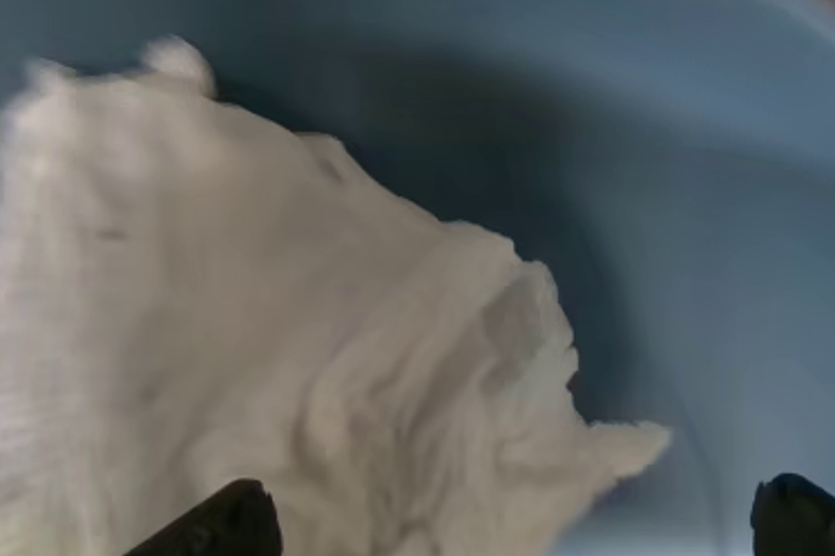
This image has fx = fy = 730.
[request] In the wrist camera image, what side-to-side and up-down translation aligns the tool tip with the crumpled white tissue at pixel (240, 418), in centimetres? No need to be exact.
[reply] Left: 4 cm, then up: 0 cm
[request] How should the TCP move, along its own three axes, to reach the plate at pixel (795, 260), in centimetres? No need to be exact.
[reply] Right: 4 cm, then up: 2 cm, then forward: 3 cm
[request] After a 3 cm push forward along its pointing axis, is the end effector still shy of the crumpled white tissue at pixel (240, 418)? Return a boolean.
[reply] False
